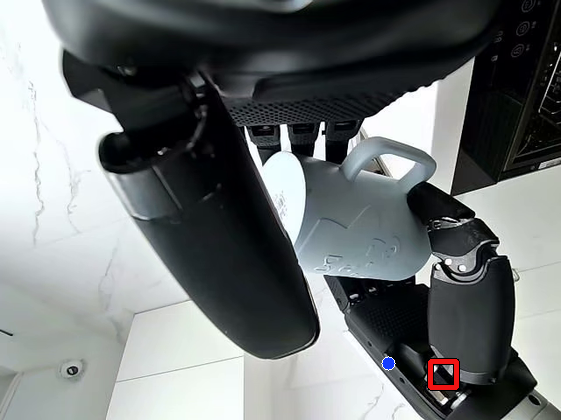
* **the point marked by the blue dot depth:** 0.193 metres.
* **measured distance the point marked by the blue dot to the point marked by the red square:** 0.035 metres.
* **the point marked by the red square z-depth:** 0.171 metres.
